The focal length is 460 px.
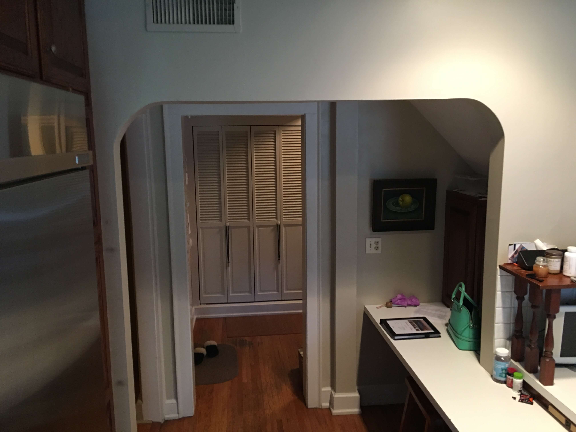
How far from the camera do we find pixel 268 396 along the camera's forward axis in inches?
132

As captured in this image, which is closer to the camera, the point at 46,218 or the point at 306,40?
the point at 46,218

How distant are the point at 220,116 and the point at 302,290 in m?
1.65

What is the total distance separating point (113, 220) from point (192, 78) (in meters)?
0.59

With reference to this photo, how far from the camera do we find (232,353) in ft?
13.2

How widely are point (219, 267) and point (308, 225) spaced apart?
1978mm

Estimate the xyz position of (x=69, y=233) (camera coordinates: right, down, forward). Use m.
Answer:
(-0.63, 0.05, 1.32)

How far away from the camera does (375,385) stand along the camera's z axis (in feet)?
10.3

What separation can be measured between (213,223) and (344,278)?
6.61 feet

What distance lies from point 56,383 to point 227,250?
345 centimetres

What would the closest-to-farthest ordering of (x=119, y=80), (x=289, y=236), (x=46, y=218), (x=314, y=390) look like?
(x=46, y=218), (x=119, y=80), (x=314, y=390), (x=289, y=236)

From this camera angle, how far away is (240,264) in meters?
4.72

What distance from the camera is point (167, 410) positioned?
3.06 metres

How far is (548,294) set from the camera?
179 cm

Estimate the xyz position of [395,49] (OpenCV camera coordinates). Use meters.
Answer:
(0.40, -0.61, 1.70)

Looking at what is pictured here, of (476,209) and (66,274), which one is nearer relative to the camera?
(66,274)

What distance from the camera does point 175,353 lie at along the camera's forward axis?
299cm

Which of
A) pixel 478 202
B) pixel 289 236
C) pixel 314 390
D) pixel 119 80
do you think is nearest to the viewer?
pixel 119 80

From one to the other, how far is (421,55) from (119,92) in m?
1.11

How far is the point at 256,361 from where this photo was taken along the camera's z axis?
3.88 meters

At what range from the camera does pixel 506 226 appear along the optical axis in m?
1.90

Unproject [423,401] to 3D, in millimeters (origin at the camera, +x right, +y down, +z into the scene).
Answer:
(700, 961, 2387)

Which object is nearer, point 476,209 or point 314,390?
point 476,209
